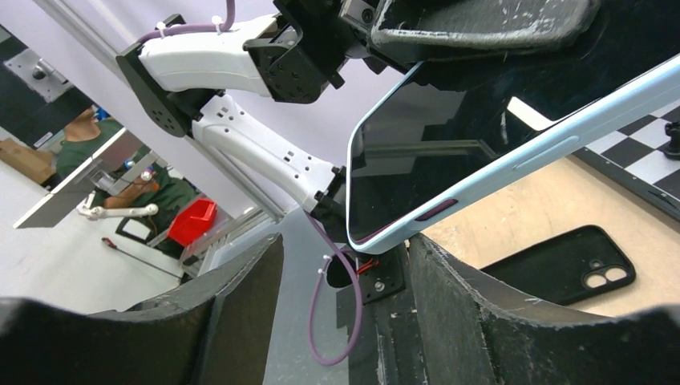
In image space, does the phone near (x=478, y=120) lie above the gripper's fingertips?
Yes.

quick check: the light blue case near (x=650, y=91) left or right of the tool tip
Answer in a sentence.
It's right for the light blue case.

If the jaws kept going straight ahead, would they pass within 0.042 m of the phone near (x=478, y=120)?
no

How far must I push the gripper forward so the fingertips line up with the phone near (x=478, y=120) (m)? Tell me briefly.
About 0.011 m.

